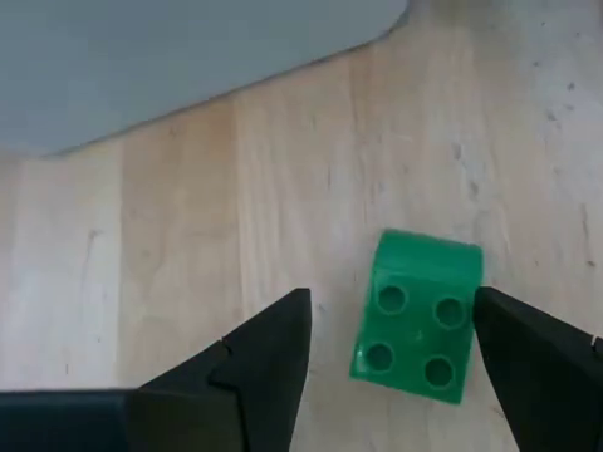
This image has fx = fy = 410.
To line the gripper up with the green block near column 415, row 334, it needs to move 8 millimeters right.
Relative to where the jaws point in the wrist view, the green block near column 415, row 334 is 13 millimeters down.
From the lens, the green block near column 415, row 334 is about 116 millimeters away.
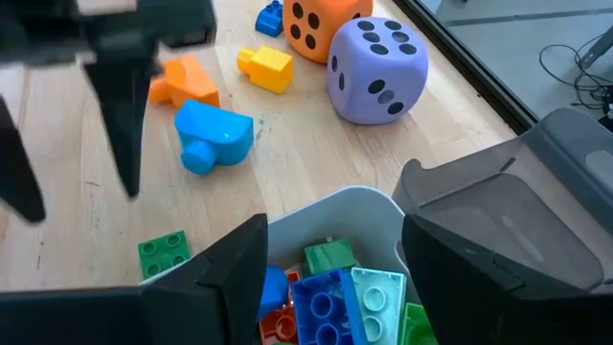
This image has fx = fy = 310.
To line the gripper up with the yellow block near column 264, row 63, it needs to move 55 millimeters left.
Relative to where the jaws point in the wrist view, the orange block near column 186, row 84 is 33 millimeters up.
From the lens, the yellow block near column 264, row 63 is about 317 millimeters away.
